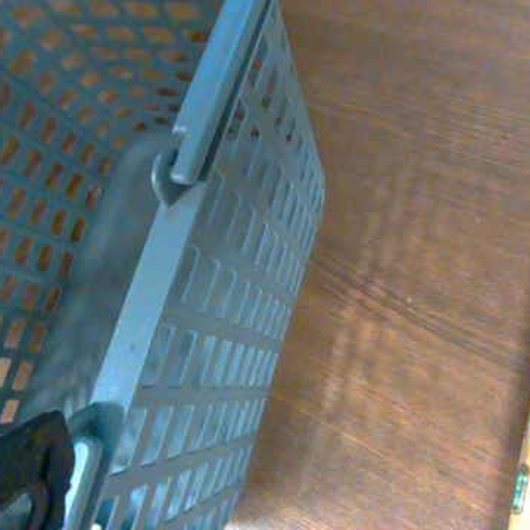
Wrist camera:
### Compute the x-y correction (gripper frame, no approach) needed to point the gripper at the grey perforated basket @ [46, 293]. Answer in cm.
Move the gripper 25.0 centimetres to the left and 14.9 centimetres down.

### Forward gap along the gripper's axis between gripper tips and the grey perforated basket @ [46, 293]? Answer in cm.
Approximately 32.1 centimetres.

